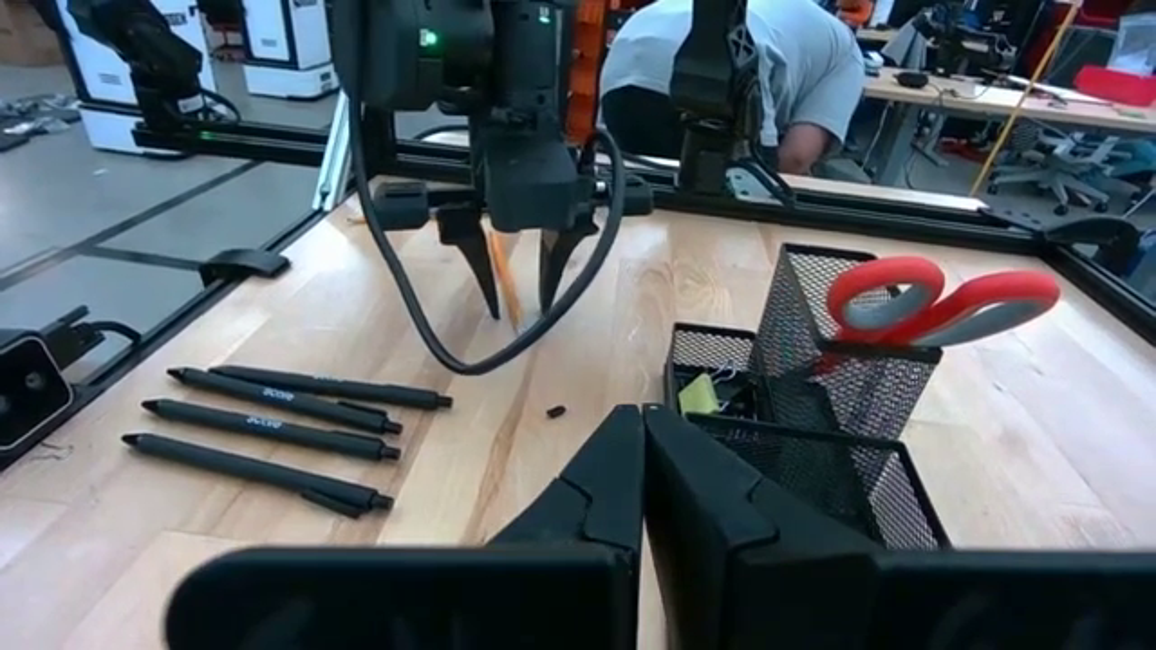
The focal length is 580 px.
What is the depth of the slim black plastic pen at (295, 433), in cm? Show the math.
Real size ≈ 14.3 cm
Edges: (143, 403), (397, 453)
Size in pixels = √((397 - 143)² + (453 - 403)²) = 259 px
Depth = focal length × real size / size in pixels = 580 × 14.3 / 259 = 32.0 cm
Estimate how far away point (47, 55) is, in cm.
352.4
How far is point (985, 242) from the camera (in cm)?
61.1
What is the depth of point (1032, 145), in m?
3.091
